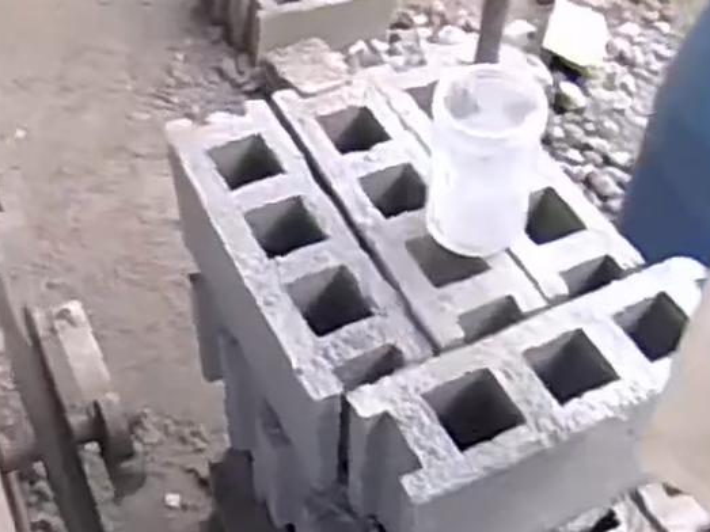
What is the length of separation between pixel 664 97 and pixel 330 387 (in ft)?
2.44

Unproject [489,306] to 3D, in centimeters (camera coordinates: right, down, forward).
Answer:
(13.2, 3.9, 95.1)

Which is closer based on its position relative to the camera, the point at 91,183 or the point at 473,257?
the point at 473,257

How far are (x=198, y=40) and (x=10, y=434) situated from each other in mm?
1528

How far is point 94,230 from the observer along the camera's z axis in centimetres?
238.3

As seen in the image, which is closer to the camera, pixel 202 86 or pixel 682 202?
pixel 682 202

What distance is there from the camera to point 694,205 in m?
1.33

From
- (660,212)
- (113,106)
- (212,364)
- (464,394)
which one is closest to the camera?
(464,394)

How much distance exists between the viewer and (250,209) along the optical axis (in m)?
1.02

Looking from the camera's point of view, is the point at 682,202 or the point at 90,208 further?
the point at 90,208

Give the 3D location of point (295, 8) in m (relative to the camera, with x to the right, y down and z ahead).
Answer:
(-0.166, -0.717, 2.714)

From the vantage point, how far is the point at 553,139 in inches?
104.67

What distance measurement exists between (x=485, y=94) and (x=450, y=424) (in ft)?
1.28

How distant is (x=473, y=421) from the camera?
2.862ft

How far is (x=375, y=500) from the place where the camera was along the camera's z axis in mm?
969

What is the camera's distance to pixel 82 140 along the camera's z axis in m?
2.50

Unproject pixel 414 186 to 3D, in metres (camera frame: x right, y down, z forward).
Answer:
(0.068, -0.090, 1.101)

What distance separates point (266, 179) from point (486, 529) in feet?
1.47

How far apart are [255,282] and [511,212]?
268mm

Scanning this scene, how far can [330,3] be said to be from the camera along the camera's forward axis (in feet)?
8.93

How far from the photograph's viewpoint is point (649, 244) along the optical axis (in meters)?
1.42

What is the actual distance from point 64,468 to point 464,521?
0.50m

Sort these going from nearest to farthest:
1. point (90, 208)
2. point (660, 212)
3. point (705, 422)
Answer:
1. point (705, 422)
2. point (660, 212)
3. point (90, 208)
